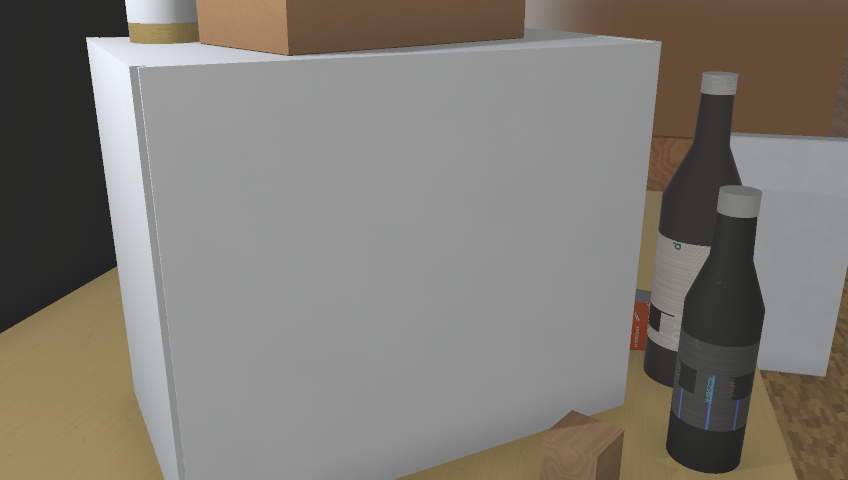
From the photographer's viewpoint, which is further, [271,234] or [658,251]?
[658,251]

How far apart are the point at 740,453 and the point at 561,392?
0.152 m

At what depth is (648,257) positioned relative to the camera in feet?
3.598

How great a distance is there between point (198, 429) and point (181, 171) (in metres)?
0.179

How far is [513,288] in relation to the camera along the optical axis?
2.008 ft

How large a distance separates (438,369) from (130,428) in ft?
0.958

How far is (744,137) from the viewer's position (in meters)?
1.961

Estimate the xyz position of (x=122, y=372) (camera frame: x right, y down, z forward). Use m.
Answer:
(-0.307, 0.135, 0.773)

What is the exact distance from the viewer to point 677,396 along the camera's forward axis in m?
0.625

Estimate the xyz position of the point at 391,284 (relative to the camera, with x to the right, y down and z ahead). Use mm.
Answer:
(-24, 32, 555)

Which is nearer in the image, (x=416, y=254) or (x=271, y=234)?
(x=271, y=234)

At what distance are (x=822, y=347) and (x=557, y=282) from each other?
1.771m

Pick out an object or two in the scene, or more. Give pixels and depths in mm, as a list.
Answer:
- bottle [719, 343]: 584 mm

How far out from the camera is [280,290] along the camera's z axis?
51.4 centimetres

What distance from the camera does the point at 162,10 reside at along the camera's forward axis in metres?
0.568

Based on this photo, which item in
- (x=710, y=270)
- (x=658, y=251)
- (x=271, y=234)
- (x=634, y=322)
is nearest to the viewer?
(x=271, y=234)

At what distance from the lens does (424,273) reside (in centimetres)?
56.6

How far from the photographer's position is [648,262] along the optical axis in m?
1.077
